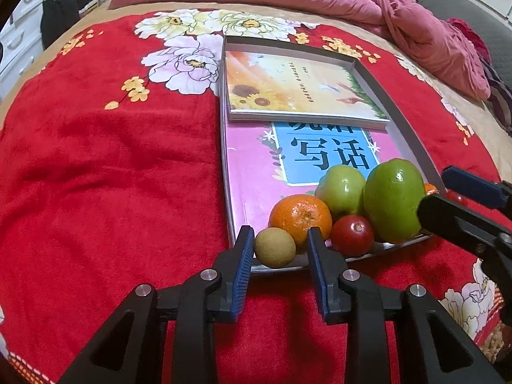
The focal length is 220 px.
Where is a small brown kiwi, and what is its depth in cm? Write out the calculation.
Position in the image: (275, 247)
Edge pixels: (275, 227), (275, 268)
Apparent size = 268 − 227 = 41 px
Real size ≈ 2.2 cm
Distance = focal length × real size / apparent size = 220 × 2.2 / 41 = 11.8 cm
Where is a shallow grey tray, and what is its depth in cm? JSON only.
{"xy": [409, 130], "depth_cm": 24.7}
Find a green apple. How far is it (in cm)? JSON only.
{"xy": [341, 190], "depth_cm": 14.8}
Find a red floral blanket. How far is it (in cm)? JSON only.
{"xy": [107, 163], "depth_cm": 14.9}
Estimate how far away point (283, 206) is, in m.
0.137
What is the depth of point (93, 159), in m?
0.142
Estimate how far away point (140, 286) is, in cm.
6.5
